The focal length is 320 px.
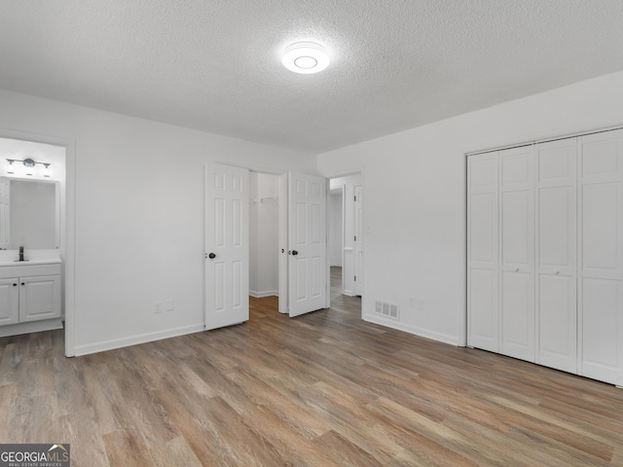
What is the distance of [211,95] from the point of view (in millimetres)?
3008

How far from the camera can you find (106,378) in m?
2.71

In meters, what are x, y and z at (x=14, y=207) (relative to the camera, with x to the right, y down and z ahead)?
(-4.11, -0.36, 4.39)

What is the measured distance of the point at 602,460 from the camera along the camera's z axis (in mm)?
1774

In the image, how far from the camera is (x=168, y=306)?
12.5 feet

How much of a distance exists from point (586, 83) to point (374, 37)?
1994 millimetres

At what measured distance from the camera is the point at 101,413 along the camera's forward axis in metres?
2.21

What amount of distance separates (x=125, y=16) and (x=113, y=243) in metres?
2.33

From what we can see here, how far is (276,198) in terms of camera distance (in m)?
6.21

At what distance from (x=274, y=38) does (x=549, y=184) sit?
271 cm

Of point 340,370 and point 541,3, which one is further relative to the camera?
point 340,370

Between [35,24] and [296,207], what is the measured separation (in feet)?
10.9

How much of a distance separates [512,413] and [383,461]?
1.11 meters

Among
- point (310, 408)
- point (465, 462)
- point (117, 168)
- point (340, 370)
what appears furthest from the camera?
point (117, 168)

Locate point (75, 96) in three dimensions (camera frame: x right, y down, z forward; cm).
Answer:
(-224, -130, 302)

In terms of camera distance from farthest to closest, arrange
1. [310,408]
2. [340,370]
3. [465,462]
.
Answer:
[340,370] → [310,408] → [465,462]

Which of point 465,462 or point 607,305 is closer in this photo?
point 465,462

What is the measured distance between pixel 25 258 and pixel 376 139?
514cm

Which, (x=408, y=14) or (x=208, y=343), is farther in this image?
(x=208, y=343)

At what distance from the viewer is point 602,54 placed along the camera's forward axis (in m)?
2.29

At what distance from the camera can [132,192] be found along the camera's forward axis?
3559 mm

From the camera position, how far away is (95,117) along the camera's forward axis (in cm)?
333

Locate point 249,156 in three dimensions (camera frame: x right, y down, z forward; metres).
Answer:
(-0.88, -1.10, 4.53)
